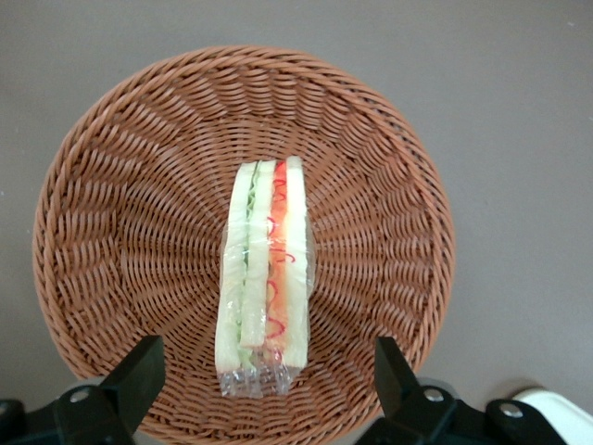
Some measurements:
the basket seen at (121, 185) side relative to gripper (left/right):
left
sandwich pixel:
(266, 278)
